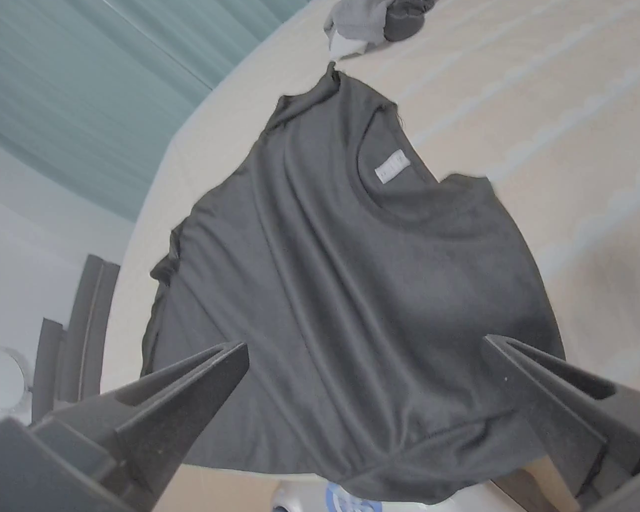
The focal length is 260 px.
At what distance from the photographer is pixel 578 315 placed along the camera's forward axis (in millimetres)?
99

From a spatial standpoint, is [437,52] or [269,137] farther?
[269,137]

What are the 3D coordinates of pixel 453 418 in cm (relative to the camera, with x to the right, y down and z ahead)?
(7.3, 9.7, 12.6)

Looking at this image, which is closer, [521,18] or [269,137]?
[521,18]

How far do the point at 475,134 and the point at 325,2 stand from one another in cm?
91.2

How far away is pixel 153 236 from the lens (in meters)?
0.697

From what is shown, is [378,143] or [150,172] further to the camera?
[150,172]

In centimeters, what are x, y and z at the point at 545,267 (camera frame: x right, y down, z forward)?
(13.2, 1.1, 11.8)

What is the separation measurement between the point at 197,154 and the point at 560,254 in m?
0.828

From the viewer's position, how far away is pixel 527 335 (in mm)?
112

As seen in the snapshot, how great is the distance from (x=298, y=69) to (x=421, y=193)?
0.460 meters

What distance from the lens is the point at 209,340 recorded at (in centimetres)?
31.2

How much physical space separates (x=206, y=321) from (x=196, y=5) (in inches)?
62.96

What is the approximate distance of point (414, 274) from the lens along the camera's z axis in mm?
173

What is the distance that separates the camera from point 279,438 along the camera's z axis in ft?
0.657

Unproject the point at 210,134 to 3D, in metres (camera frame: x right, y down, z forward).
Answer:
(-0.333, -0.345, 0.688)

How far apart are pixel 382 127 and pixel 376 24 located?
0.181 metres

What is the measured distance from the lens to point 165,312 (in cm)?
44.1

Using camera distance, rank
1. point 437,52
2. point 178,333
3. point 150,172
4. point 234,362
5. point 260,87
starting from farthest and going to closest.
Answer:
point 150,172 > point 260,87 > point 178,333 > point 437,52 > point 234,362

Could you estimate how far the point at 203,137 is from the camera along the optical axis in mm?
743

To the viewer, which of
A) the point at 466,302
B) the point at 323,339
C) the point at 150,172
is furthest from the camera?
the point at 150,172

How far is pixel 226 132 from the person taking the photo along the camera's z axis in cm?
58.9

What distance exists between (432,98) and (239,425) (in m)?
0.382
